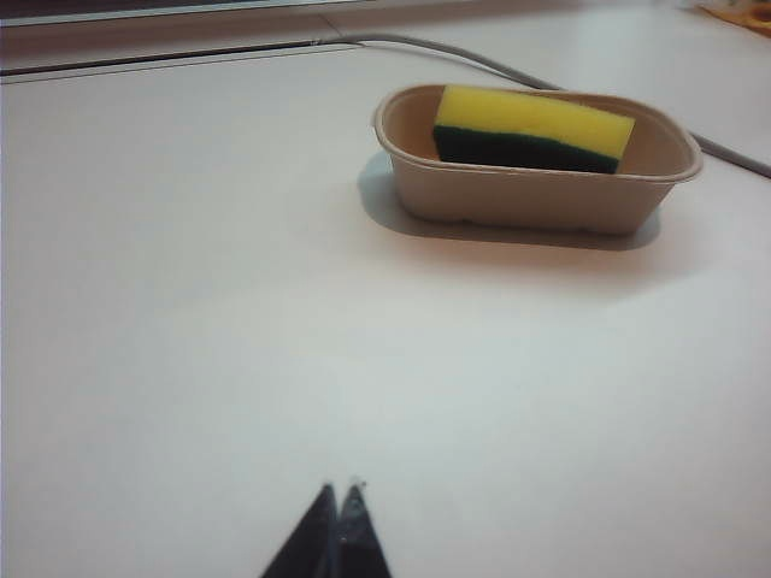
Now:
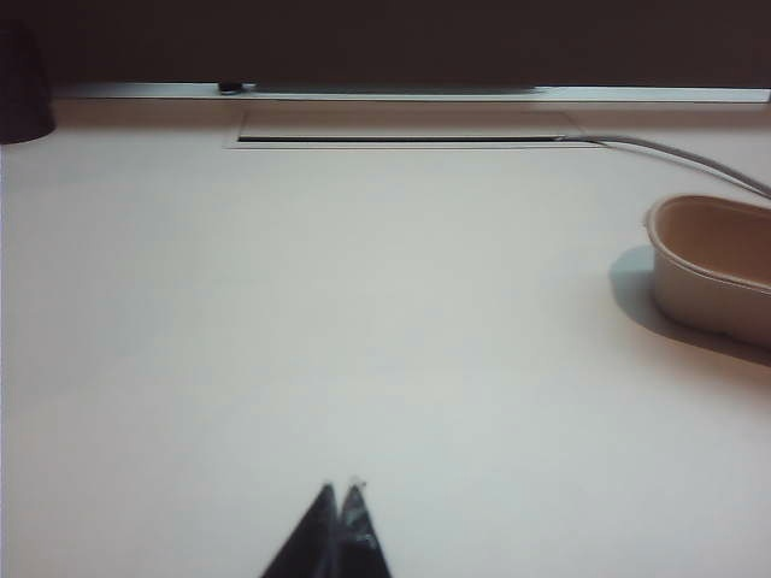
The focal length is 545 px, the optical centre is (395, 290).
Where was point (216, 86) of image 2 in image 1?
out of view
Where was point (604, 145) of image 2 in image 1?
[362, 45]
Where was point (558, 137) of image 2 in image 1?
[313, 42]
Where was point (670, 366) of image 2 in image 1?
[414, 263]
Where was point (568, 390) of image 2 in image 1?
[311, 310]
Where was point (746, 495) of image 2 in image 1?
[477, 373]
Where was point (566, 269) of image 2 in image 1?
[318, 182]
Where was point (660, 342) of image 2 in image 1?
[406, 241]
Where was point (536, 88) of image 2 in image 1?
out of view
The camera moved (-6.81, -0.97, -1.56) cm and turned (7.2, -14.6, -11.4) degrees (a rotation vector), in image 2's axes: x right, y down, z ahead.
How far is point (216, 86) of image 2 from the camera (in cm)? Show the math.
In image 1: out of view, so can't triangulate
Depth by eye ≈ 67.3 cm
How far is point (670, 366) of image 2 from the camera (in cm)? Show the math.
In image 1: (414, 263)
Lens distortion: small
Without the rotation = (414, 263) rotated by (-7.2, 14.6, 11.4) degrees = (555, 351)
Parallax in x = 555 − 670 = -115 px
Pixels from centre = 555 − 395 = 160 px
Depth = (focal length × move right − pixels from centre × move ahead) / parallax = (545 × (-6.81) − 160 × (-1.56)) / (-115) = (-3711.45 − (-249.6)) / (-115) = -3461.85 / (-115) = 30.1 cm
